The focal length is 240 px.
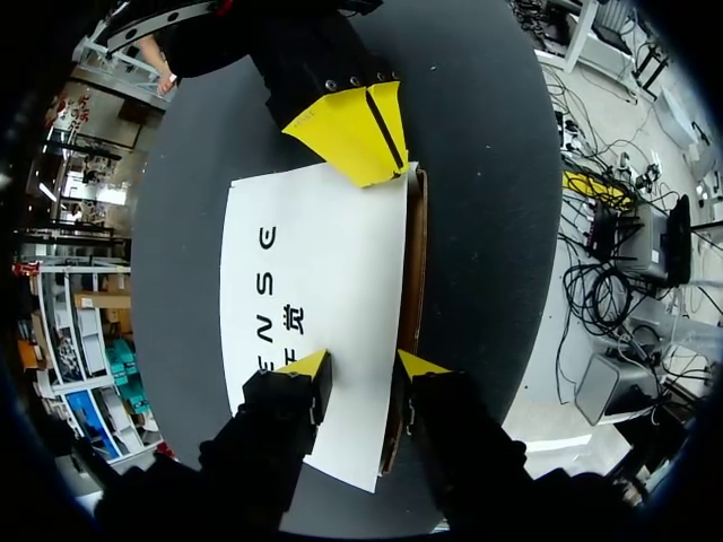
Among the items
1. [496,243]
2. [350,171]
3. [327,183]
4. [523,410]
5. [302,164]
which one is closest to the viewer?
[350,171]

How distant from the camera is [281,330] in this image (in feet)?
0.391

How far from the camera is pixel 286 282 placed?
0.118 metres

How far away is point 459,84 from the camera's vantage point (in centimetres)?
13.5

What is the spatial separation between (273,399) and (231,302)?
0.321ft

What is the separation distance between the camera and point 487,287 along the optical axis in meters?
0.135

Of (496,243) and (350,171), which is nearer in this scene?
(350,171)

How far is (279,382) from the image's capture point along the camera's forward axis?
73mm

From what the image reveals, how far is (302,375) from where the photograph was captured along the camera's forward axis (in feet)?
0.260

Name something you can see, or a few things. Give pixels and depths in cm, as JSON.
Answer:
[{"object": "box", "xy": [328, 259], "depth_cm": 10.8}, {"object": "mat", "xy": [487, 226], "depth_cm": 13.5}]

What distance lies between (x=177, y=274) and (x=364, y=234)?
0.932ft

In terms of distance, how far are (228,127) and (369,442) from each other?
32.3cm

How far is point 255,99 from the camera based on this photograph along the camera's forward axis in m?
0.201

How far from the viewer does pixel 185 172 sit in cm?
24.5

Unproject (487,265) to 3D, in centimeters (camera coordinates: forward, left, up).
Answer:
(13.5, -7.7, 0.0)

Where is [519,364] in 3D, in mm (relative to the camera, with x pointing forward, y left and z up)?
(126, -105, -67)

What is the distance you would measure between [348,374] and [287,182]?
0.104m

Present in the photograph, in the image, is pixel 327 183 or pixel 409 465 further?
pixel 409 465
